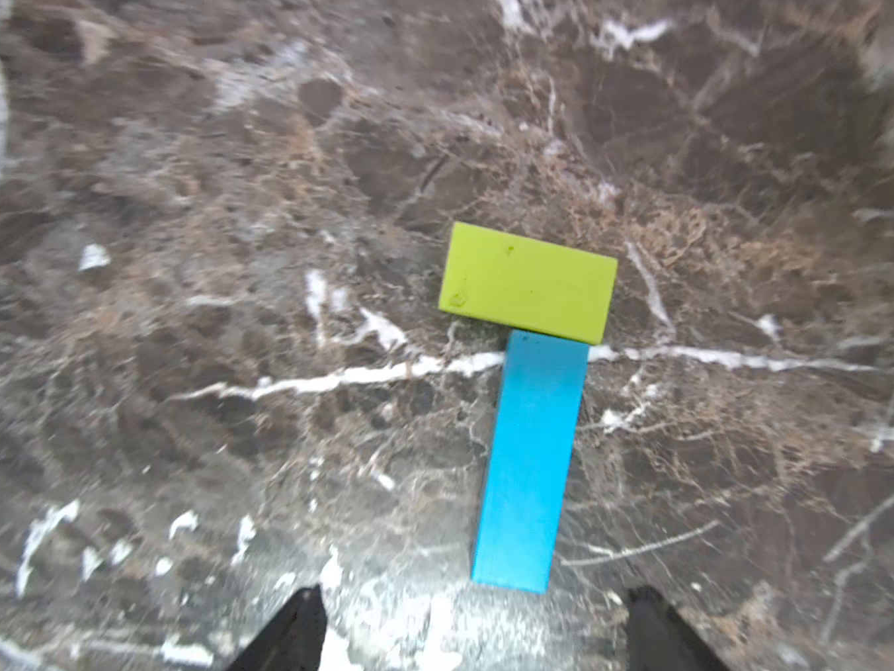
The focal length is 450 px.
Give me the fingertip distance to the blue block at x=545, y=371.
The gap is 3.3 inches.
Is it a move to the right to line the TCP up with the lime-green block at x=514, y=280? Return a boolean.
true
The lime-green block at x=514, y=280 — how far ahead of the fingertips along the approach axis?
About 3.6 inches, forward only.
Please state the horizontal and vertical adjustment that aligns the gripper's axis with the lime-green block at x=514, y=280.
Move the gripper 0.5 inches to the right and 1.6 inches up.
